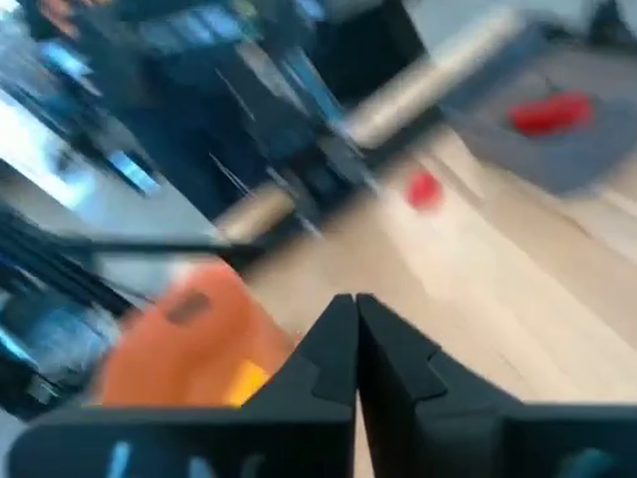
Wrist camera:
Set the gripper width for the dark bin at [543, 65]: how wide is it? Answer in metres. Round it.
0.18m
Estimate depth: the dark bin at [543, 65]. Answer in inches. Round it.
20in
